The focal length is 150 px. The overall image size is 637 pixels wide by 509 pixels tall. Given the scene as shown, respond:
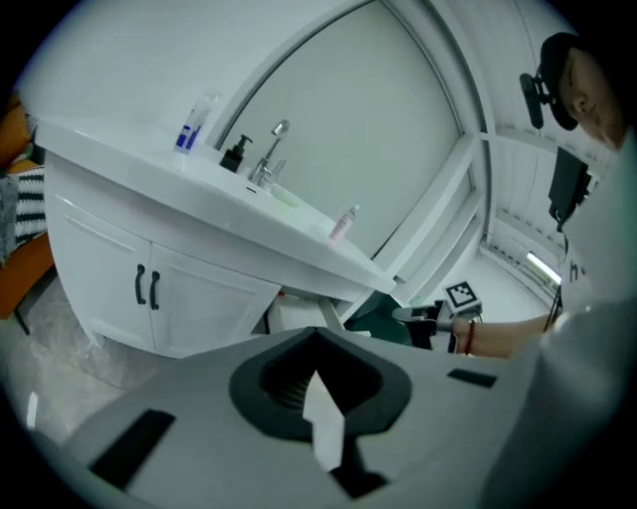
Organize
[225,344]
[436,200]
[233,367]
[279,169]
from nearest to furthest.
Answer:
[233,367] → [225,344] → [279,169] → [436,200]

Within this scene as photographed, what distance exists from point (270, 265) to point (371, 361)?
0.948 feet

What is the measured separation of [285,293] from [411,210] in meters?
1.508

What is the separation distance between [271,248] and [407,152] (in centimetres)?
137.6

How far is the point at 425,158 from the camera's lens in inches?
42.29

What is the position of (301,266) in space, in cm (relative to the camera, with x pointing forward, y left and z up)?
(34.9, 3.8, -2.8)

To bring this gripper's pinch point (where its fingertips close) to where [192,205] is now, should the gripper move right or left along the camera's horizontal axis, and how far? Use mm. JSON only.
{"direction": "left", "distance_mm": 185}

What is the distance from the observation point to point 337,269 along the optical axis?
1.146 ft

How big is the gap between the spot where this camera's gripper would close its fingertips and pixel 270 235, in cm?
18.1

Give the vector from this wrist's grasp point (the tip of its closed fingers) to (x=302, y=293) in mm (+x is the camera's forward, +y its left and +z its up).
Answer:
(458, 66, -96)

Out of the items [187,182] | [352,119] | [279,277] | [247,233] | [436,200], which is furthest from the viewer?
[436,200]

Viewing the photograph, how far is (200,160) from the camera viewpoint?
1.260 ft

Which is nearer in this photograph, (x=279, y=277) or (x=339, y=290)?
(x=279, y=277)

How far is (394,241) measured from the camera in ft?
4.724

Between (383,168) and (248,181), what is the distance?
980 mm

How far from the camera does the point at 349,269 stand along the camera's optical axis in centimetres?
36.4

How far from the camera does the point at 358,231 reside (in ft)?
4.131

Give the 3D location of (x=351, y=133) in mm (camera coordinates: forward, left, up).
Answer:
(785, -219, 770)

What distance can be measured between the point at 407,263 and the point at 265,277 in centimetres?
202.2

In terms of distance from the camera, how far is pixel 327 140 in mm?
770

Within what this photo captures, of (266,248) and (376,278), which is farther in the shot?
(376,278)

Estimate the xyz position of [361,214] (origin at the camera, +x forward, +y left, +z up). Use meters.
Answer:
(1.166, -0.361, 0.333)

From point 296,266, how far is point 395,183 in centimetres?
122.6

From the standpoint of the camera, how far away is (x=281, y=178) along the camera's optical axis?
2.654ft

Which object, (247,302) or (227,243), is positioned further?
(247,302)

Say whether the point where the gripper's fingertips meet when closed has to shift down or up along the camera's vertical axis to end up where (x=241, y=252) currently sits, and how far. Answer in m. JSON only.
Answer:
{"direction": "up", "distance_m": 0.060}

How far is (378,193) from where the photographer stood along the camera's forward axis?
1.112 meters
